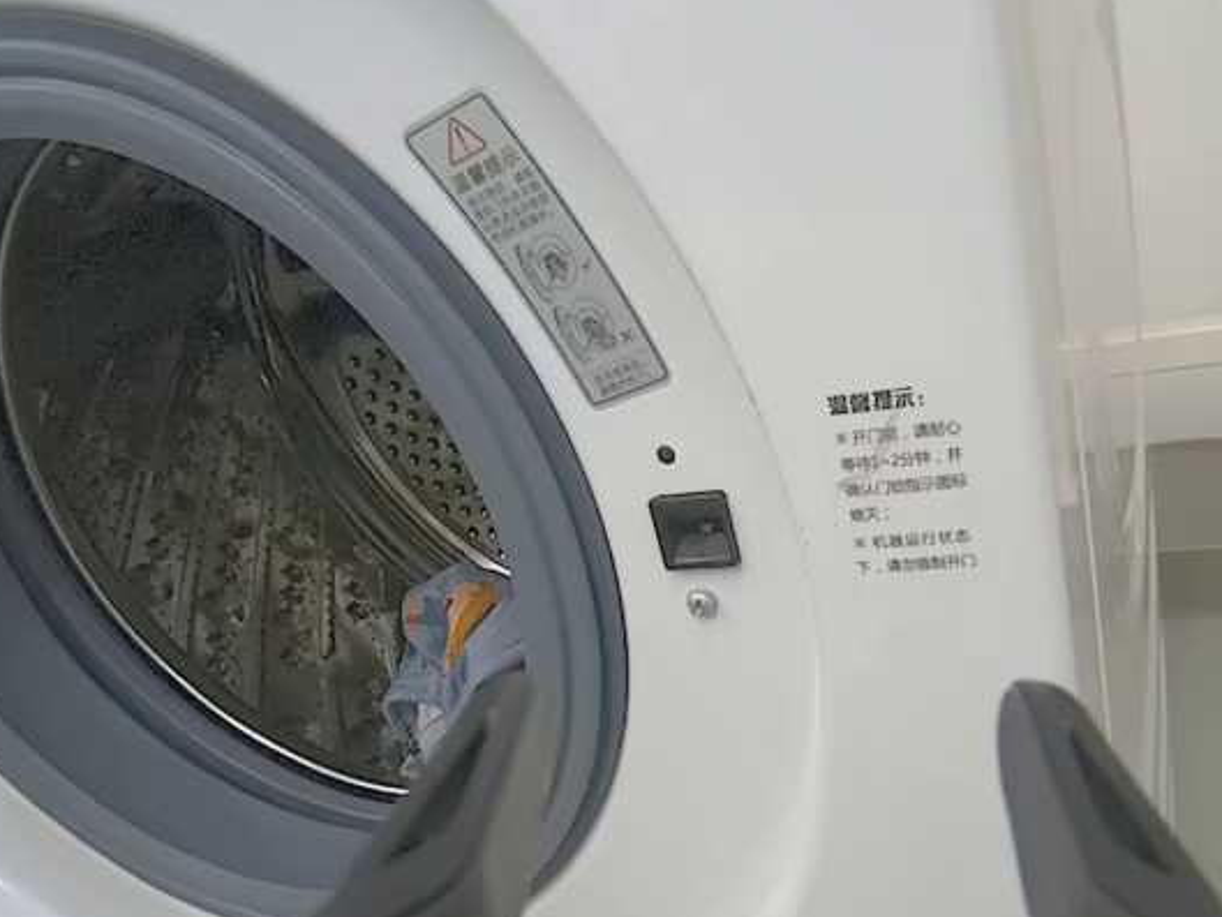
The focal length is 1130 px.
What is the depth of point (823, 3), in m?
0.21
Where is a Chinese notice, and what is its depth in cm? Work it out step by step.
Pixel: (899, 442)
Edges: (893, 387), (913, 575)
Size in the image = sqrt((913 - 893)^2 + (575 - 387)^2) = 189 px
Actual size: about 4.4 cm
Distance = focal length * actual size / size in the image = 1130 * 4.4 / 189 = 26.3 cm
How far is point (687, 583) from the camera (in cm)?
30.4
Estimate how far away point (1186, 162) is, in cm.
89.7
